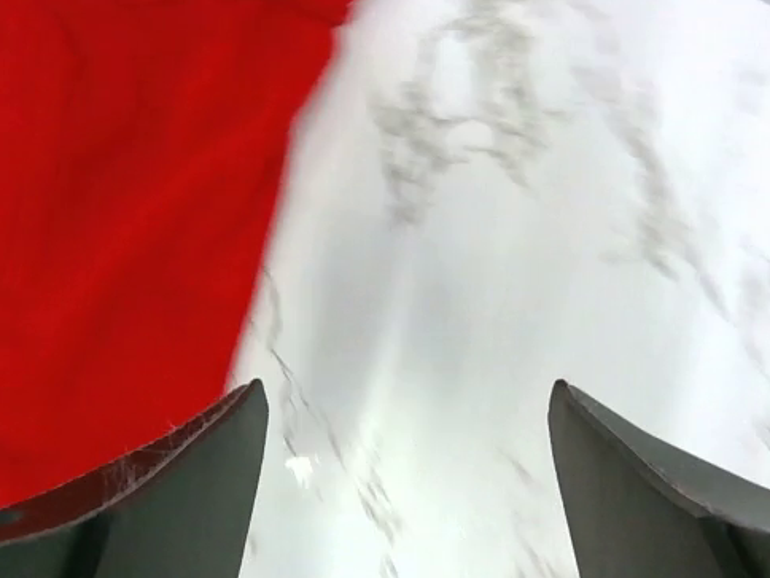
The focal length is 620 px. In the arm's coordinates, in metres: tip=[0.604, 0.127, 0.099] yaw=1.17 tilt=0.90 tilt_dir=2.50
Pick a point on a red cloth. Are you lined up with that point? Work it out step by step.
Red cloth: pixel (110, 80)
Where the gripper would land if lowered straight down: (348, 370)
Gap right in the image ≈ -0.075 m
Gap up in the image ≈ 0.093 m
Image right, in the arm's axes = (cos(yaw), sin(yaw)) = (cos(1.17), sin(1.17)) = (0.390, 0.921)
Image up, in the arm's axes = (-sin(yaw), cos(yaw)) = (-0.921, 0.390)
Move = gap right × image right + gap up × image up = -0.075 × (0.390, 0.921) + 0.093 × (-0.921, 0.390) = (-0.115, -0.033) m
Goal = tip + move = (0.604, 0.127) + (-0.115, -0.033) = (0.489, 0.094) m
Length of the move = √((-0.115)² + (-0.033)²) = 0.120 m
Lined up (within 0.02 m)? 0.120 ≥ 0.02, so no
